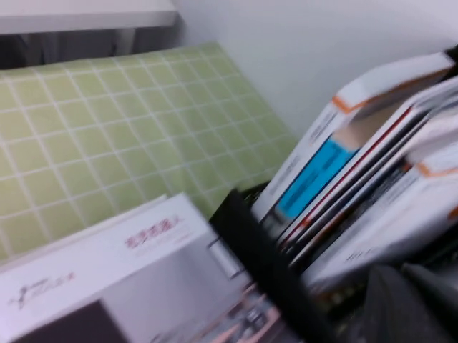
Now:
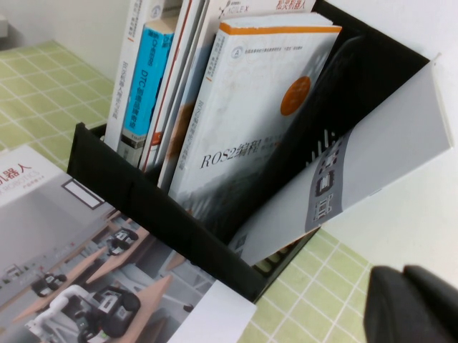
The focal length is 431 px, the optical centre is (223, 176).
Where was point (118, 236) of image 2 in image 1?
[250, 315]
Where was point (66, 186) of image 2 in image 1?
[211, 248]
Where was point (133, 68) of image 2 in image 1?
[303, 165]
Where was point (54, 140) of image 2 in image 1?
[200, 164]
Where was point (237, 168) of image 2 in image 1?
[377, 258]
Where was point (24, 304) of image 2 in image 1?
out of view
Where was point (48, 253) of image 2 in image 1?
[187, 323]
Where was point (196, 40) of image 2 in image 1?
[381, 162]
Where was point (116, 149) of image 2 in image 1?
[262, 218]
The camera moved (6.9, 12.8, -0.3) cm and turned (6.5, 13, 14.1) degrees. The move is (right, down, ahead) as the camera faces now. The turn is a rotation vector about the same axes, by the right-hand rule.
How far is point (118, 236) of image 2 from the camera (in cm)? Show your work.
Same point in image 1: (250, 315)
Lens distortion: small
With the camera's turn undone = (250, 315) rotated by (-6.5, -13, -14.1) degrees = (193, 372)
Parallax in y = 372 - 236 = 136 px
Pixels from centre = 372 - 176 = 196 px
Depth = (focal length · move down - pixels from centre · move ahead) / parallax = (431 · 12.8 - 196 · (-0.3)) / 136 = (5516.8 - (-58.8)) / 136 = 5575.6 / 136 = 41.0 cm
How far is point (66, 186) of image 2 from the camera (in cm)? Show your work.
Same point in image 1: (211, 248)
Lens distortion: small
With the camera's turn undone = (211, 248) rotated by (-6.5, -13, -14.1) degrees = (136, 315)
Parallax in y = 315 - 186 = 129 px
Pixels from centre = 315 - 176 = 139 px
Depth = (focal length · move down - pixels from centre · move ahead) / parallax = (431 · 12.8 - 139 · (-0.3)) / 129 = (5516.8 - (-41.7)) / 129 = 5558.5 / 129 = 43.1 cm
